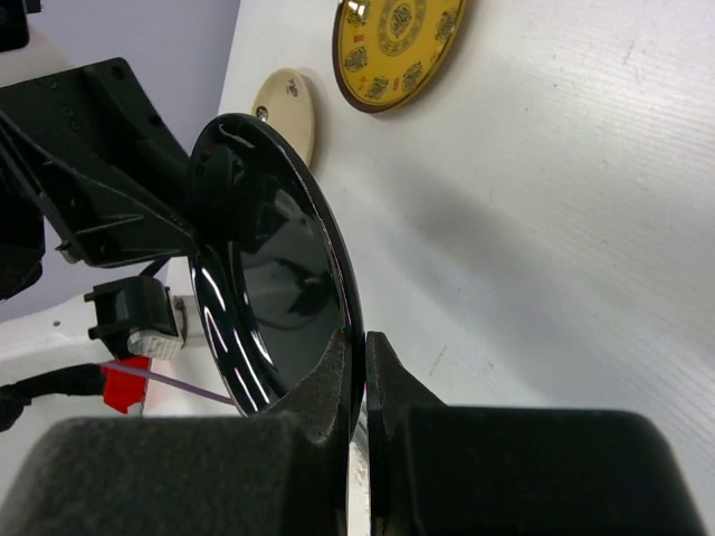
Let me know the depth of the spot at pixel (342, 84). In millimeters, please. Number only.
382

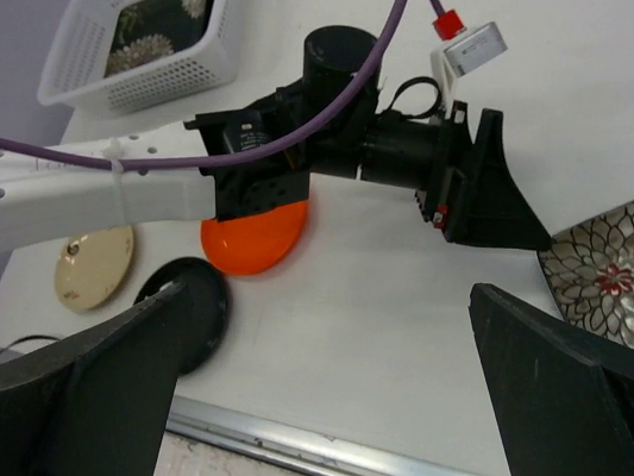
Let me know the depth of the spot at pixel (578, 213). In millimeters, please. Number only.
421

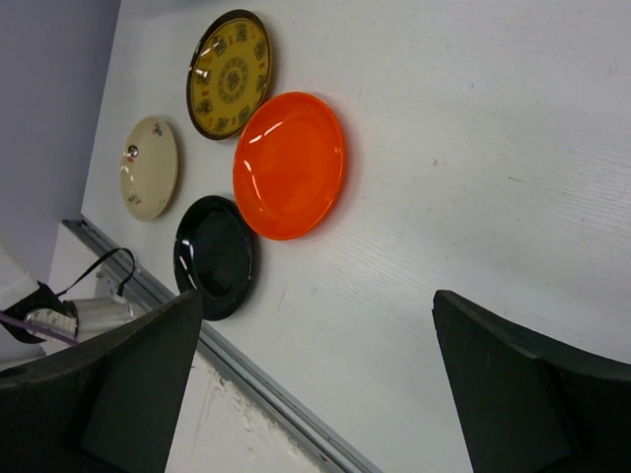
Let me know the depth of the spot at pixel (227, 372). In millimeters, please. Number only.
458

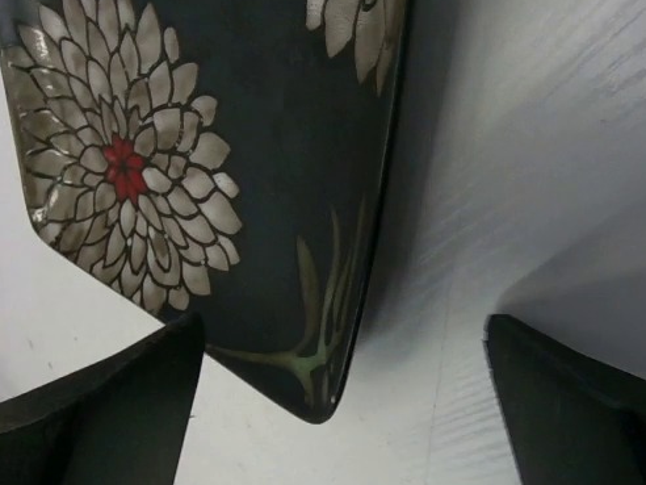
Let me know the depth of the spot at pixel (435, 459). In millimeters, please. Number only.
181

